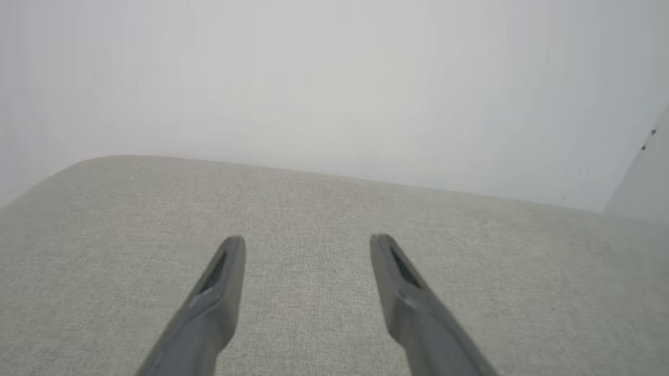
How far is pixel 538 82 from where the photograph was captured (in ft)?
2.12

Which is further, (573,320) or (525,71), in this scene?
(525,71)

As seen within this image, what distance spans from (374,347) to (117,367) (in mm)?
173

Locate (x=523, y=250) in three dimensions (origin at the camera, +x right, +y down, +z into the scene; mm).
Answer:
(206, 69, 386)

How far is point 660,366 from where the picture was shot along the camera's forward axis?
275mm

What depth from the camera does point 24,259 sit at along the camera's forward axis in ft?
0.90

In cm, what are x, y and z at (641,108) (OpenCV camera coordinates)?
(59.9, -15.7, 69.1)

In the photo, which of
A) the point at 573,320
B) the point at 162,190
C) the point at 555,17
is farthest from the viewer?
the point at 555,17

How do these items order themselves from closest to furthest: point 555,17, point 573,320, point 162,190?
1. point 573,320
2. point 162,190
3. point 555,17

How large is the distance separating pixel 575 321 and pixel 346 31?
0.50 meters

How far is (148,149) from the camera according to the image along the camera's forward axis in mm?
638

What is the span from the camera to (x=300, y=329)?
0.25 m

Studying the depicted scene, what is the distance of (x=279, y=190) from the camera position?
0.44 m

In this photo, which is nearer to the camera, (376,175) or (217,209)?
(217,209)

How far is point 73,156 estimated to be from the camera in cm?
63.0

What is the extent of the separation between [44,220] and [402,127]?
1.862 ft

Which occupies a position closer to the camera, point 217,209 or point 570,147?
point 217,209

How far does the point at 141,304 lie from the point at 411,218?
29.6 centimetres

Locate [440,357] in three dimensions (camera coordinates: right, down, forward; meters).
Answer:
(0.021, 0.034, 0.068)

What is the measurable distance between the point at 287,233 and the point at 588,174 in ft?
2.34

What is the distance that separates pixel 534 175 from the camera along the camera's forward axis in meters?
0.74

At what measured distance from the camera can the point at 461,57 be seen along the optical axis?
61.2 centimetres

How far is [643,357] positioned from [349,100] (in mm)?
514
